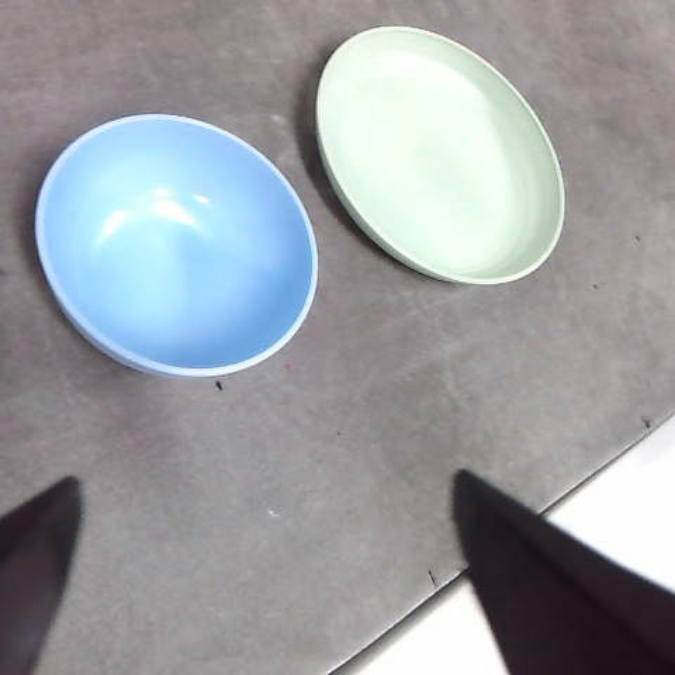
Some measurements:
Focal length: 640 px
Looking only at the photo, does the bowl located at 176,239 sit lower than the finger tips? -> No
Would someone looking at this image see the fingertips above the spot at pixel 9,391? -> No
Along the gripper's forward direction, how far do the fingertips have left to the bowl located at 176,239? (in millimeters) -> Roughly 246 millimeters
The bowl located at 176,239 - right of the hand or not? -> No
